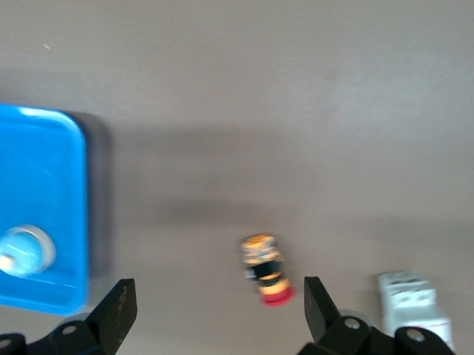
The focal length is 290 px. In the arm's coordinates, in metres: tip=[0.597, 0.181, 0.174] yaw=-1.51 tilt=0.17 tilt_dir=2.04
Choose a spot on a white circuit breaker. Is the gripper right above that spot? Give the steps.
White circuit breaker: pixel (407, 293)
Going straight down, the gripper lands at: (252, 201)
Gap right in the picture ≈ 0.163 m
Gap up in the picture ≈ -0.084 m
Picture right, in the arm's axes = (cos(yaw), sin(yaw)) = (cos(-1.51), sin(-1.51)) = (0.061, -0.998)
Picture up, in the arm's axes = (-sin(yaw), cos(yaw)) = (0.998, 0.061)
Move = gap right × picture right + gap up × picture up = 0.163 × (0.061, -0.998) + (-0.084) × (0.998, 0.061) = (-0.074, -0.168) m
New position = tip + move = (0.597, 0.181) + (-0.074, -0.168) = (0.523, 0.013) m
Length of the move = √((-0.074)² + (-0.168)²) = 0.184 m
Lined up (within 0.02 m)? 0.184 ≥ 0.02, so no
